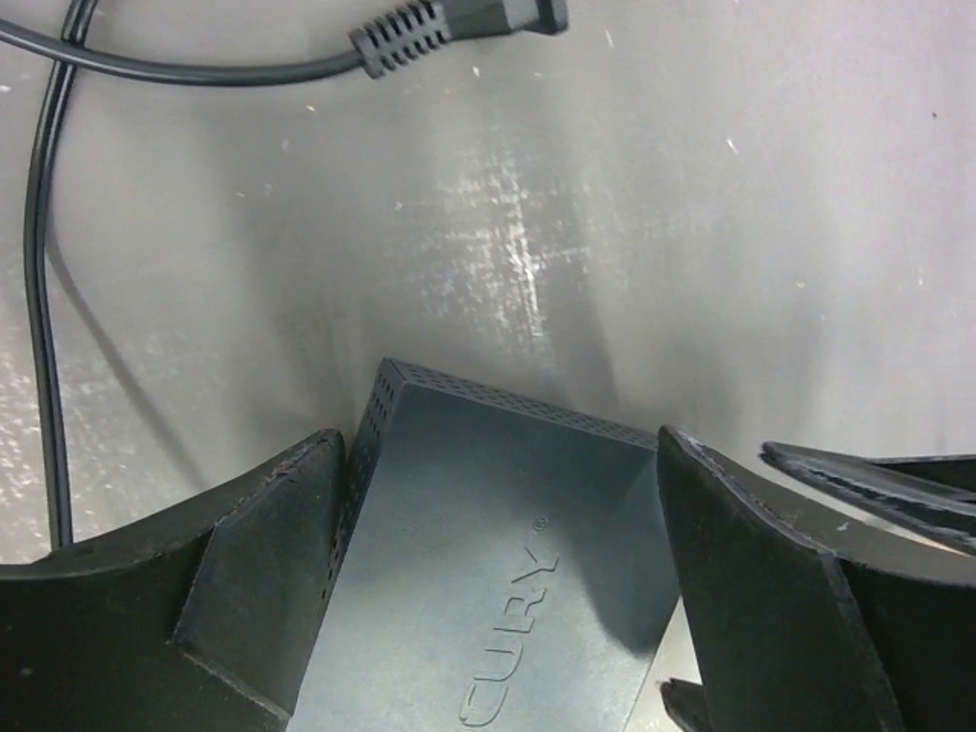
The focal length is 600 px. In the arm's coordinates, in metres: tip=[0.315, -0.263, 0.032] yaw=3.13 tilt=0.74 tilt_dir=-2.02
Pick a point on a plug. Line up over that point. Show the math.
Plug: pixel (421, 26)
Going straight down, the gripper lands at: (499, 443)
Error right in the image ≈ -0.018 m
Error up in the image ≈ 0.093 m
Image right, in the arm's axes = (cos(yaw), sin(yaw)) = (cos(3.13), sin(3.13)) = (-1.000, 0.012)
Image up, in the arm's axes = (-sin(yaw), cos(yaw)) = (-0.012, -1.000)
Move = error right × image right + error up × image up = -0.018 × (-1.000, 0.012) + 0.093 × (-0.012, -1.000) = (0.017, -0.093) m
New position = tip + move = (0.315, -0.263) + (0.017, -0.093) = (0.332, -0.356) m
Distance to move = √(0.017² + (-0.093)²) = 0.095 m
Already lined up (within 0.02 m)? 0.095 ≥ 0.02, so no
